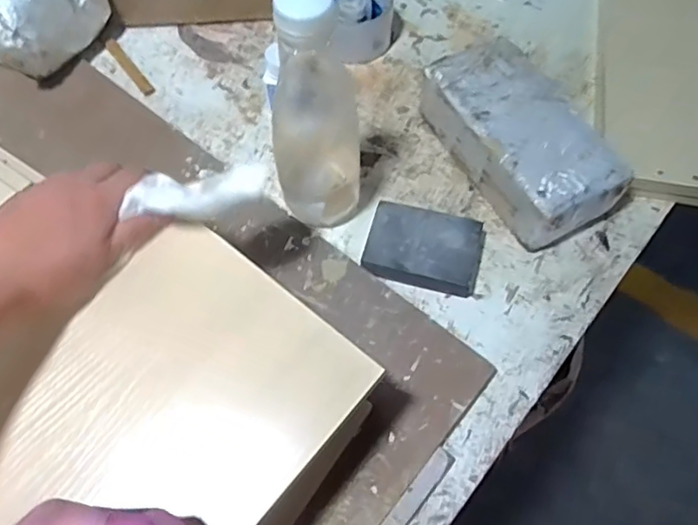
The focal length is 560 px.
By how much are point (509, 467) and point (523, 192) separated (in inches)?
37.27

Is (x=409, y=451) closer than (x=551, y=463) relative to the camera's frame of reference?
Yes

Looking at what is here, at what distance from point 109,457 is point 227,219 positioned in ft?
0.823

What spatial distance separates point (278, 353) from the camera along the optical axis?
35.8 centimetres

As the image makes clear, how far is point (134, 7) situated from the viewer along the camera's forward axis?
65.0 centimetres

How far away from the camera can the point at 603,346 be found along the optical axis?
137.7 centimetres

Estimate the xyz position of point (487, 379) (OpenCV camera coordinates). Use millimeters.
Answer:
(114, 96, 461)

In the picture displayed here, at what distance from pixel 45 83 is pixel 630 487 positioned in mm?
1310

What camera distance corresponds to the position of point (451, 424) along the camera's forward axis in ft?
1.447

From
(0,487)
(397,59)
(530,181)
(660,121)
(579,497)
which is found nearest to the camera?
(0,487)

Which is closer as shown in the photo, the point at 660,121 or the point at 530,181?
the point at 530,181

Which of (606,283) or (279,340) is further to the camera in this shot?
(606,283)

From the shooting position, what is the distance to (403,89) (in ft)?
2.050

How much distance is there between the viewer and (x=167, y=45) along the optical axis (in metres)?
0.656

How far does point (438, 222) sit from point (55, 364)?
33.0cm

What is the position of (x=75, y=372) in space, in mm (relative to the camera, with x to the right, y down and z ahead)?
(-170, 69, 349)

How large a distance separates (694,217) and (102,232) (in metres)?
1.630

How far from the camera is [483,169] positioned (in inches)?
20.71

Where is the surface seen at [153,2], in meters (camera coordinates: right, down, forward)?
(-0.227, -0.301, 0.648)

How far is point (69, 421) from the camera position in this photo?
0.335 meters

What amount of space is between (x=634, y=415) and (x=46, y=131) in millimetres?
1286

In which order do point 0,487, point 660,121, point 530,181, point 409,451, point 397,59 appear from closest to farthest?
point 0,487
point 409,451
point 530,181
point 660,121
point 397,59

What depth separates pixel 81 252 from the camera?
0.349 metres
